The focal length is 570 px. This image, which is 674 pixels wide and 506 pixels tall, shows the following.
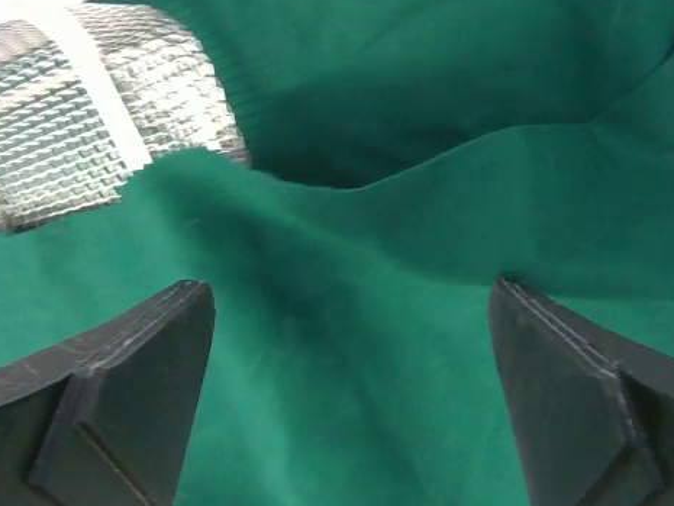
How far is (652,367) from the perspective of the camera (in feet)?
0.28

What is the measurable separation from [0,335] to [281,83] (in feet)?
0.83

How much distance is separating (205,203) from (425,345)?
0.09m

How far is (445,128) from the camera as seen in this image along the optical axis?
0.648ft

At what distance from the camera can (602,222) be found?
0.541 ft

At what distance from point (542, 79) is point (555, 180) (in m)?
0.04

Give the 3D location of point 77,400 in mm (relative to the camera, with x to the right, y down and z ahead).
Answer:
(-36, 20, 81)

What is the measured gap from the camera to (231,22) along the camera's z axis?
20.7 centimetres

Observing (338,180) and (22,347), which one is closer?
(338,180)

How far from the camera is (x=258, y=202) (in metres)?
0.17

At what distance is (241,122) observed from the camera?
0.22 metres

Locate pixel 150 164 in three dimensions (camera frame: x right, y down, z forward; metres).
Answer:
(-0.054, -0.025, 0.163)

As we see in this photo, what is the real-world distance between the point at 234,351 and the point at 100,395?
0.328 feet

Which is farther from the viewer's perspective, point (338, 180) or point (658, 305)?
point (338, 180)

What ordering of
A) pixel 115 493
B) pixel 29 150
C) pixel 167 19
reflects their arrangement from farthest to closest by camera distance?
pixel 29 150
pixel 167 19
pixel 115 493

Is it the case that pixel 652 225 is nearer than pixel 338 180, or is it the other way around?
pixel 652 225

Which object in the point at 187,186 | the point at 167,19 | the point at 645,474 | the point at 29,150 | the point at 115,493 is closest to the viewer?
the point at 645,474

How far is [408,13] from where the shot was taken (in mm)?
186

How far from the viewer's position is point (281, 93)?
0.701 feet

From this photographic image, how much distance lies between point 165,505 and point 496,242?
10.8 cm

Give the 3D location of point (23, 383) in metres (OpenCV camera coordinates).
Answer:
(-0.044, 0.018, 0.081)

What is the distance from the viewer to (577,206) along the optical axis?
0.16 metres
